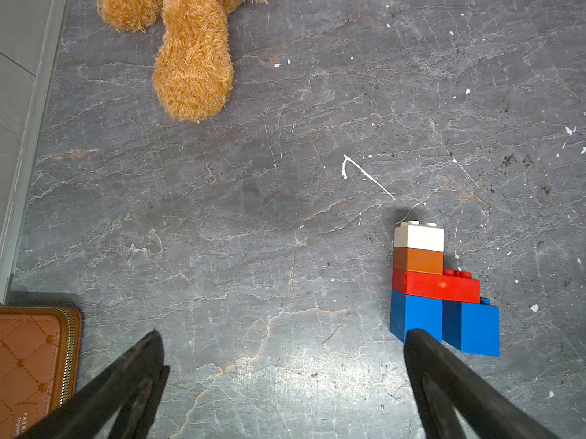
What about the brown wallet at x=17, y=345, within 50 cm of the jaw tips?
Yep.
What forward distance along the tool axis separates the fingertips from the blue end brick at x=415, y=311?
Around 9.0 cm.
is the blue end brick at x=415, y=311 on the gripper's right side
Yep.
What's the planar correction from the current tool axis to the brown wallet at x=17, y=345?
24.2 cm left, then 11.3 cm down.
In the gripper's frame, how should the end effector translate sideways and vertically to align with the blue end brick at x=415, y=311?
11.1 cm right, then 8.1 cm down.
